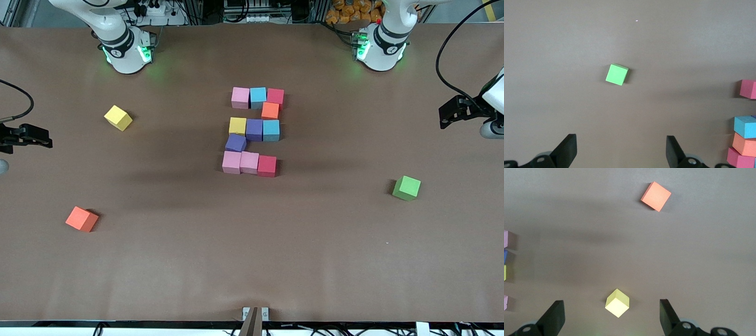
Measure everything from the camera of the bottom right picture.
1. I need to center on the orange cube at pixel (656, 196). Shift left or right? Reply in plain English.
The orange cube at pixel (656, 196)? right.
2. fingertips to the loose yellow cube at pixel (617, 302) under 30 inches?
Yes
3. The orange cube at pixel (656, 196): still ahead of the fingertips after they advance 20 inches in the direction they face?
No
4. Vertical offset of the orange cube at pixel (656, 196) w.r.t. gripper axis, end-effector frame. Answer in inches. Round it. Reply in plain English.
Nudge it 6 inches up.
